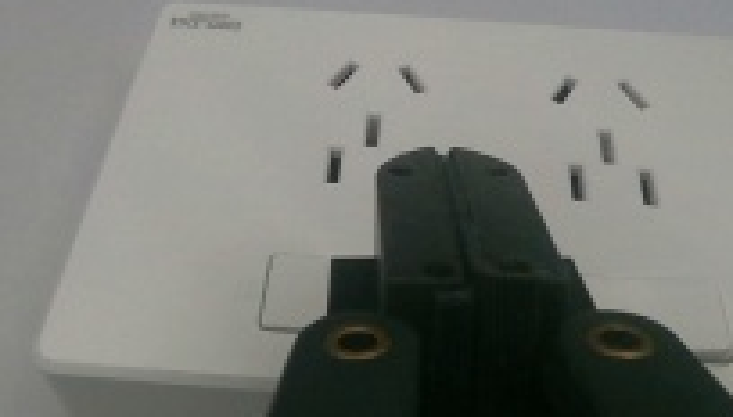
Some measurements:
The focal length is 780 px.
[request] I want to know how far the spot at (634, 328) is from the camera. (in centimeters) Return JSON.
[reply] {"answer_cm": 7.4}
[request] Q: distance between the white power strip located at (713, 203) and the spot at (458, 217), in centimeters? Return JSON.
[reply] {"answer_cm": 7.4}
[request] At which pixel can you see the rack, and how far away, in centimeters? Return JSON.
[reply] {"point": null, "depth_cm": null}
